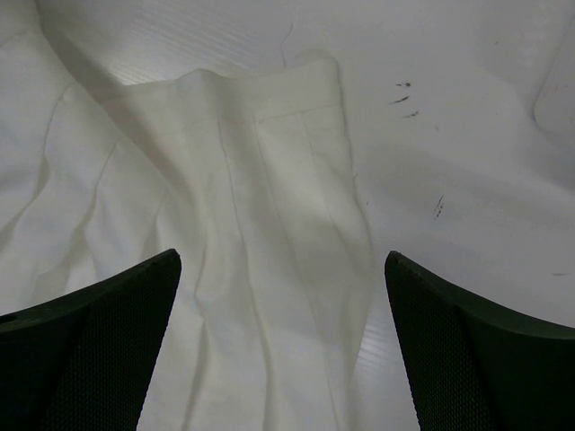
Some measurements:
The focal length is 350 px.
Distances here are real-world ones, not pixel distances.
point (124, 265) to point (356, 92) dist: 223 mm.
point (213, 207) to point (379, 400) dist: 219 mm.
point (121, 122) to point (113, 246) dist: 96 mm.
point (124, 265) depth: 276 mm.
range to point (113, 246): 275 mm.
